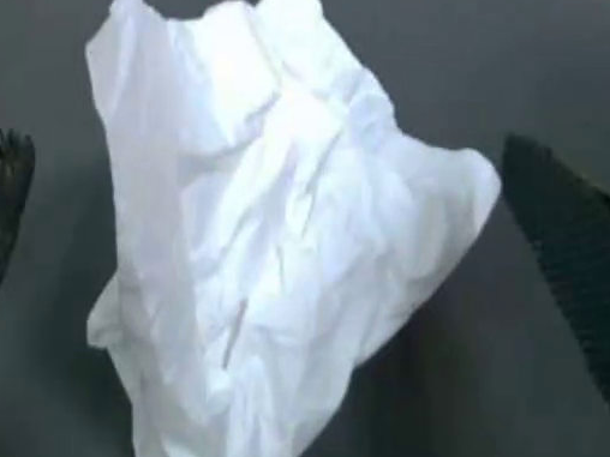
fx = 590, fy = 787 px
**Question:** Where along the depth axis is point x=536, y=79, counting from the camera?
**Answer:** approximately 0.211 metres

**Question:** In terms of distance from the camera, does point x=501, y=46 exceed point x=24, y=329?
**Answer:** yes

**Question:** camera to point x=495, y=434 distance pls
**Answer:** approximately 0.139 metres

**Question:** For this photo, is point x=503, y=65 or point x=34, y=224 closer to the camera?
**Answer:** point x=34, y=224

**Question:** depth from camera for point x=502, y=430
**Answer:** approximately 0.140 metres

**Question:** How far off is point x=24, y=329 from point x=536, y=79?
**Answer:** approximately 0.175 metres

